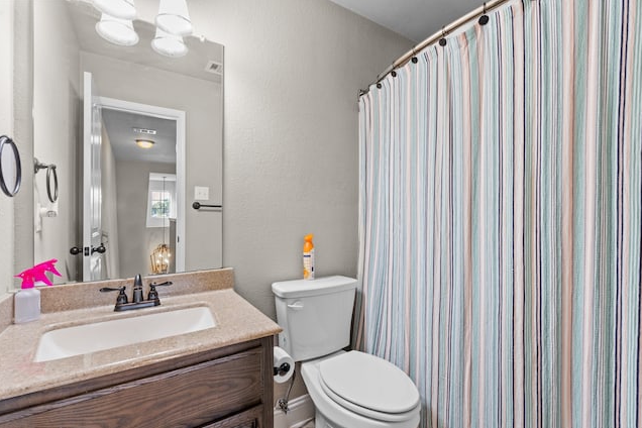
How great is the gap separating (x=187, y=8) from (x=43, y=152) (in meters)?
0.82

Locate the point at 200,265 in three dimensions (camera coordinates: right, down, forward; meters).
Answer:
(-0.56, 0.24, 1.32)

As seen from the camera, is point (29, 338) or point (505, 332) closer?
point (29, 338)

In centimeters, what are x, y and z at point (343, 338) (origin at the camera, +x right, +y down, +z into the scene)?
(13, 70, 162)

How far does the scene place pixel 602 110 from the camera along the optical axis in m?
0.85

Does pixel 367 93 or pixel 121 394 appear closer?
pixel 121 394

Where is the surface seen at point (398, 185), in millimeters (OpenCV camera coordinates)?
(412, -154, 1539)

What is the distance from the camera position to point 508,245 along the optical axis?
1.05 metres

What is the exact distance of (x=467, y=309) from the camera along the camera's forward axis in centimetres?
119

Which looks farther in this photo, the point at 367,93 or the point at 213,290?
the point at 367,93

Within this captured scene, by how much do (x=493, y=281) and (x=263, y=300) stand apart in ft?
3.46

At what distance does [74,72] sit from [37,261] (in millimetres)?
712

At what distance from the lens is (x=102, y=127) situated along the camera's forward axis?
115 centimetres

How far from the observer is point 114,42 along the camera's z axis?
3.75 ft

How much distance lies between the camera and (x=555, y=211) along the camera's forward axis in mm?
939

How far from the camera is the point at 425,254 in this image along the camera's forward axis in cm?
137

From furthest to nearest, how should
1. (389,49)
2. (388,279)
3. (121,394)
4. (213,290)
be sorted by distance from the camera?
(389,49) → (388,279) → (213,290) → (121,394)

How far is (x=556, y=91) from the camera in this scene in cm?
94

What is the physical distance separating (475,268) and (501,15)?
957 millimetres

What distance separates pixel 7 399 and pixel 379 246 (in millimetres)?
1474

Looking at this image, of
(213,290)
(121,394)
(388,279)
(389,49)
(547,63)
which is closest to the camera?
(121,394)

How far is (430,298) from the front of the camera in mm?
1338

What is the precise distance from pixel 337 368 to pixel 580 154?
1.23 m
